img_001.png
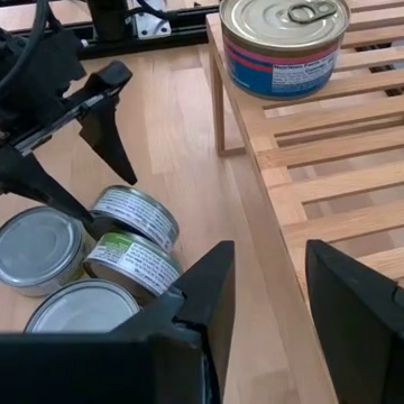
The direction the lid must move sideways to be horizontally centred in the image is right.
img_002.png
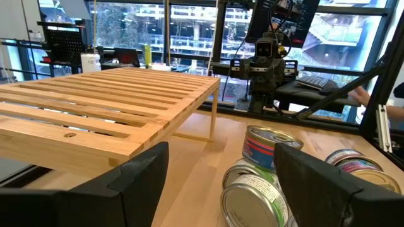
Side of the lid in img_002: right.
